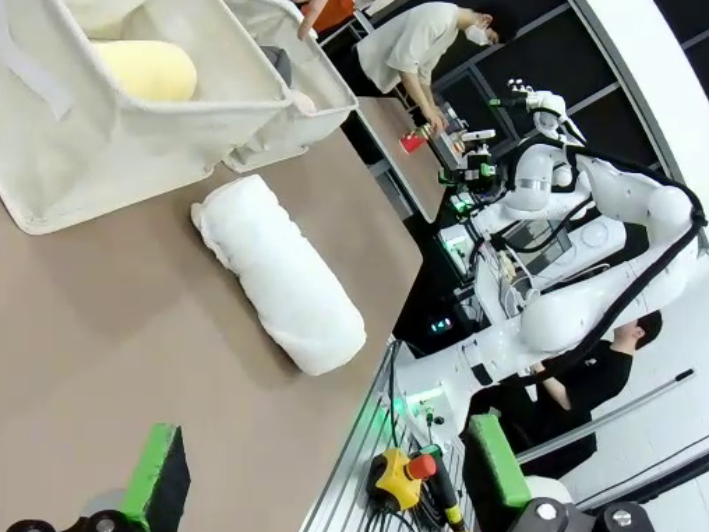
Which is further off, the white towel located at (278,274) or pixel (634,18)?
I think pixel (634,18).

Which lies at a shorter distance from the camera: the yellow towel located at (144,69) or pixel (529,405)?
The yellow towel located at (144,69) is closer to the camera.

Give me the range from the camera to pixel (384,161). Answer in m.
Close to 2.000 m.

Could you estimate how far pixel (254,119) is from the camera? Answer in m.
Maybe 0.451 m.

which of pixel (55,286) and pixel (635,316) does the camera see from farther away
The more distant is pixel (635,316).

